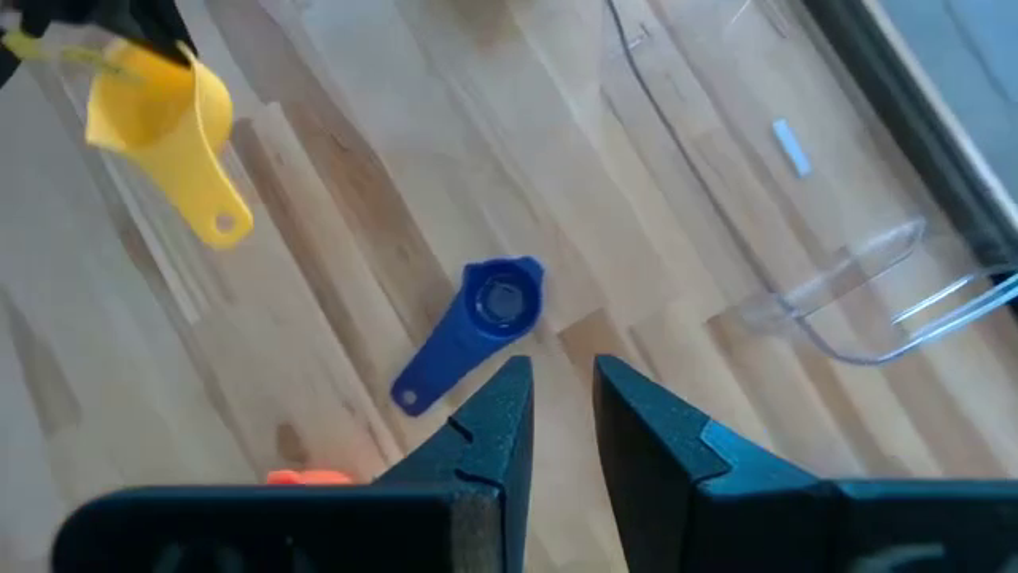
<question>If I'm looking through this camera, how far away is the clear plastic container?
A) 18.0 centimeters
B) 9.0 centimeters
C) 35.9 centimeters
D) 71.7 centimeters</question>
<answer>C)</answer>
